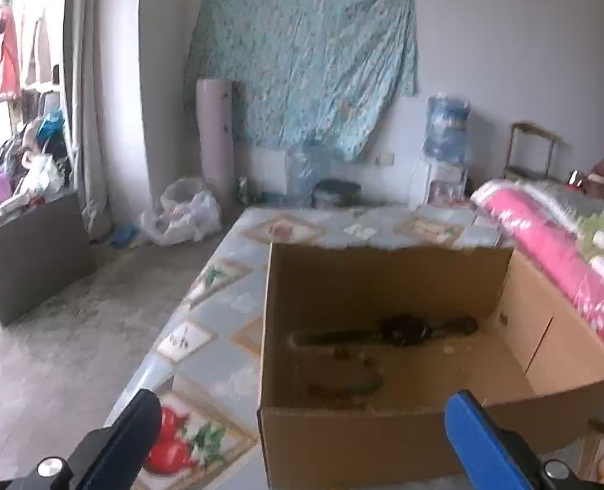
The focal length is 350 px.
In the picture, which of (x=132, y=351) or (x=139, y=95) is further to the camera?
(x=139, y=95)

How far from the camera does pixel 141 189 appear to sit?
157.4 centimetres

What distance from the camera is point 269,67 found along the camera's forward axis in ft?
5.964

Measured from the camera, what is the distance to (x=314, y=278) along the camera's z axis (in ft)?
1.219

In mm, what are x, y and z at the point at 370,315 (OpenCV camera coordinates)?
(80, 81, 399)

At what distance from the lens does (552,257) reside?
0.570 m

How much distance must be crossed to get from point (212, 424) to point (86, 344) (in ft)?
3.069

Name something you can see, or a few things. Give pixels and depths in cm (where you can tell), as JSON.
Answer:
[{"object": "grey cabinet", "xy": [30, 257], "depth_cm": 103.0}, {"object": "open cardboard box", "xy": [357, 441], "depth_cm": 18.0}, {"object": "dark watch", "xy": [402, 330], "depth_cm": 38.5}, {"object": "reddish bead bracelet", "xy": [345, 392]}]

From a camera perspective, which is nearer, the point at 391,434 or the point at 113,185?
the point at 391,434

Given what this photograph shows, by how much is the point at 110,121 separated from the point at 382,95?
1430mm

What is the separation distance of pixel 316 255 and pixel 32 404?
96.0cm

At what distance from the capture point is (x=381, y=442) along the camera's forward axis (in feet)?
0.601

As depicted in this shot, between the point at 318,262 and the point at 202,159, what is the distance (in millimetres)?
1674

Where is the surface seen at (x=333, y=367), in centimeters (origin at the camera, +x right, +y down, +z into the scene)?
(3.3, 12.5, 34.6)

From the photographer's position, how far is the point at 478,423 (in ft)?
0.254

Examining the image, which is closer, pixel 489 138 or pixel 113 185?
pixel 113 185

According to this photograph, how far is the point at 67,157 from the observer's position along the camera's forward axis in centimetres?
139.8

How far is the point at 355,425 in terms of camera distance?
0.173 metres
